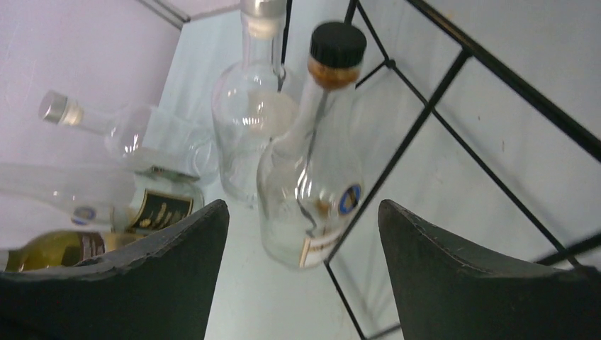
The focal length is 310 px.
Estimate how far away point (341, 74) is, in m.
0.16
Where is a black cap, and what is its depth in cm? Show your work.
Location: (339, 42)
Opposite edges: (310, 44), (366, 44)
Size in pixels = 366 − 310 = 56 px
Real size ≈ 2.7 cm
Depth = focal length × real size ÷ size in pixels = 310 × 2.7 ÷ 56 = 14.9 cm
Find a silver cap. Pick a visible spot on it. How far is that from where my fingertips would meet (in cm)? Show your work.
Where the fingertips would meet: at (301, 207), depth ≈ 14.9 cm
Silver cap: at (53, 105), depth ≈ 32.0 cm
Forward = object depth − fingertip depth = 32.0 − 14.9 = 17.1 cm
Right of the fingertips ≈ -26.5 cm
Down from the fingertips ≈ -8.7 cm
Straight-line distance = √(forward² + right² + down²) = √(17.1² + (-26.5)² + (-8.7)²) = 32.7 cm
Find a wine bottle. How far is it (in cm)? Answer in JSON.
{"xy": [63, 247], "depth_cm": 33.2}
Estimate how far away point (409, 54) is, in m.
0.37
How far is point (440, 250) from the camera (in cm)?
8.4
